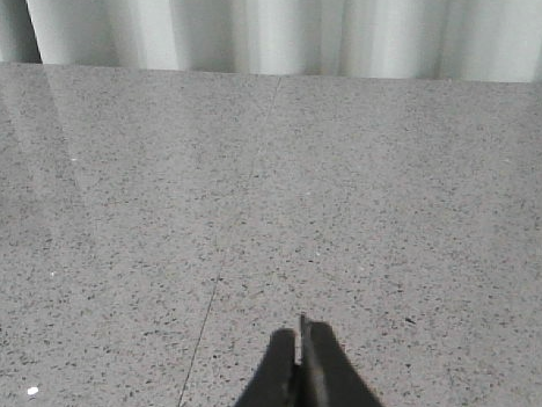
Tell me the distance from the viewpoint to pixel [497, 30]. Report lengths in cm. Answer in JSON.
Answer: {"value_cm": 61.2}
i need the depth for pixel [229, 73]
Report lengths in cm. Answer in JSON.
Answer: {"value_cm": 64.4}
How much depth separates pixel [282, 350] from pixel [60, 283] (cm)? Answer in JSON.
Answer: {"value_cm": 27.5}
